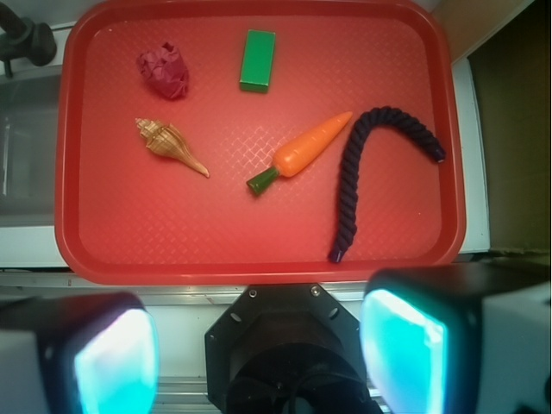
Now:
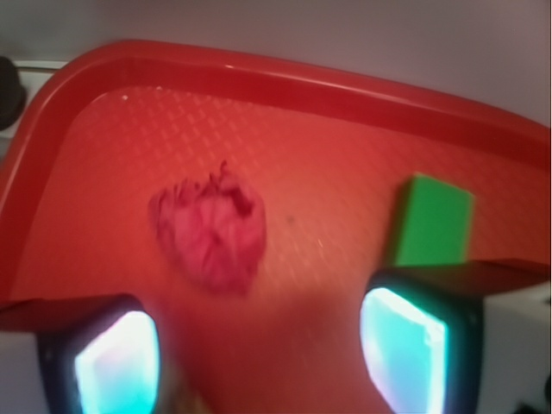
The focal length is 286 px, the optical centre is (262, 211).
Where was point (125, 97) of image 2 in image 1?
[110, 30]
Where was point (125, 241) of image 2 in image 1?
[128, 92]
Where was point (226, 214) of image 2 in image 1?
[164, 53]
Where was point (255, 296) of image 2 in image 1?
[190, 100]
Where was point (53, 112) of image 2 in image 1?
[78, 43]
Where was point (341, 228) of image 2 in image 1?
[222, 65]
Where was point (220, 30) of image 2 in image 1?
out of view
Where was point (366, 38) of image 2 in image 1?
out of view
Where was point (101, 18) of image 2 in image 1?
out of view
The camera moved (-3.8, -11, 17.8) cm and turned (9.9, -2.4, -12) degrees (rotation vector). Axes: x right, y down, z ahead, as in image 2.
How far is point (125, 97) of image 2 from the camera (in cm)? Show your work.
In image 1: (110, 30)
Lens distortion: too large to triangulate
Depth by eye ≈ 15.0 cm
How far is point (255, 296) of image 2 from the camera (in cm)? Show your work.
In image 1: (190, 100)
Lens distortion: small
With the camera's turn undone = (190, 100) rotated by (-9.9, 2.4, 12) degrees = (224, 144)
Parallax in y = 144 − 296 = -152 px
Pixels from centre = 144 − 211 = -67 px
Depth = (focal length × move down − pixels from centre × move ahead) / parallax = (286 × (-11) − (-67) × 17.8) / (-152) = (-3146 − (-1192.6)) / (-152) = -1953.4 / (-152) = 12.9 cm
